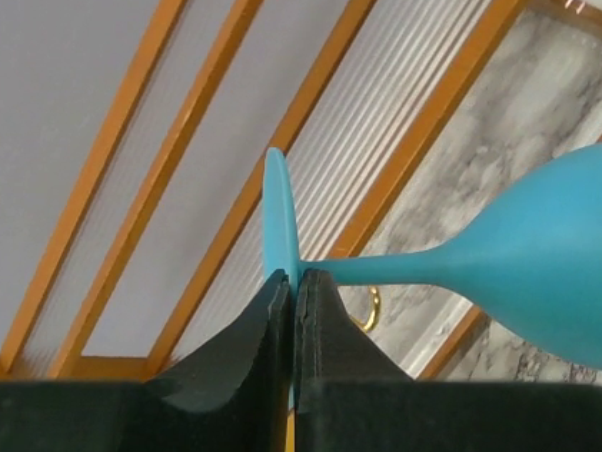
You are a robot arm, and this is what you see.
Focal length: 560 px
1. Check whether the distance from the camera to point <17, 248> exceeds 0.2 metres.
Yes
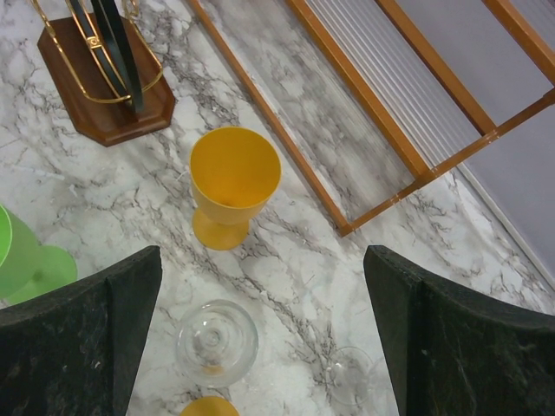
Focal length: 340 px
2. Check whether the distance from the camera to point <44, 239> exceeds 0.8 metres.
No
